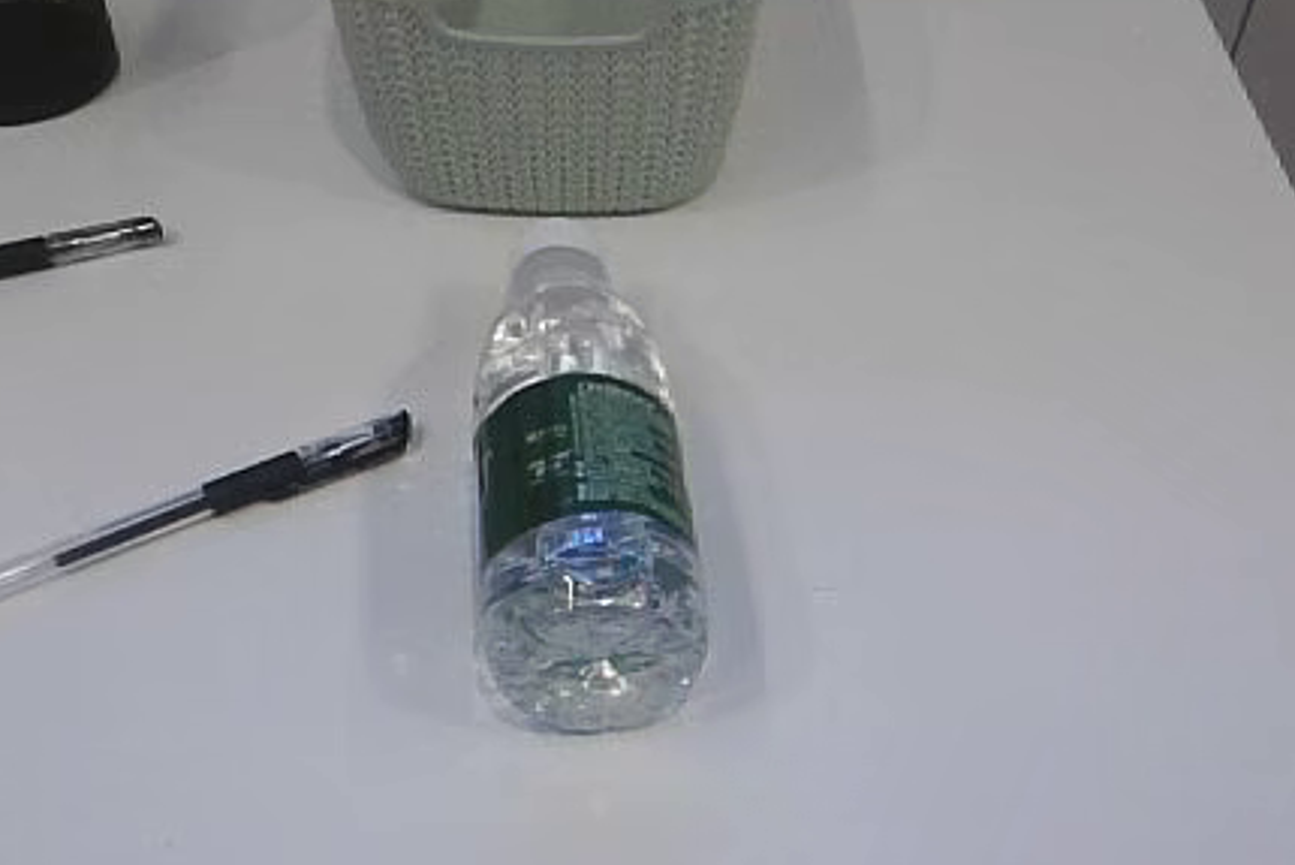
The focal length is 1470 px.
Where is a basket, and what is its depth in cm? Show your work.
Location: (537, 88)
Endpoints: (356, 84), (742, 84)
Apparent size = 742 - 356 = 386 px
True size ~ 13.3 cm
Distance from the camera = focal length * true size / apparent size = 1470 * 13.3 / 386 = 50.7 cm
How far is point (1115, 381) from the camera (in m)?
0.499
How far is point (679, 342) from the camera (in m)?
0.507
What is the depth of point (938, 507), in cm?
45.8
